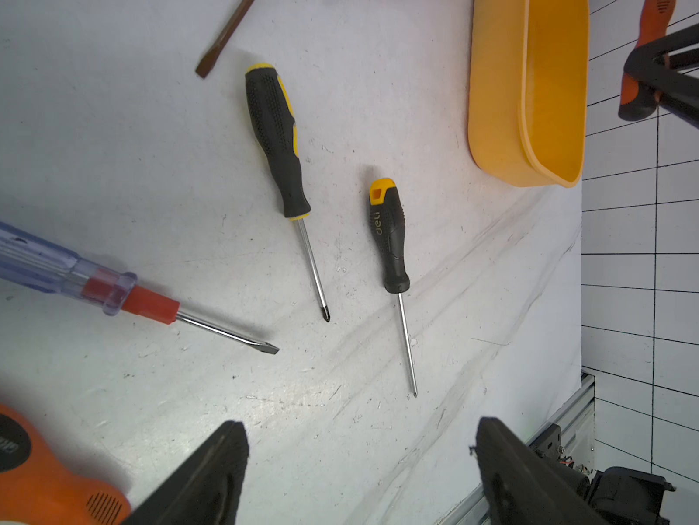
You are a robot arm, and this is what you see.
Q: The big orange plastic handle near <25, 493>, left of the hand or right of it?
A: left
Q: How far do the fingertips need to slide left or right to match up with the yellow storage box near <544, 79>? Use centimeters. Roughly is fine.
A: 23 to the right
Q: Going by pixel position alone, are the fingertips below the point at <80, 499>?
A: no
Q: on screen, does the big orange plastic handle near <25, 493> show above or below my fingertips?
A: below
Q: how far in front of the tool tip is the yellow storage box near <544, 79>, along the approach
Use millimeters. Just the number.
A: 345
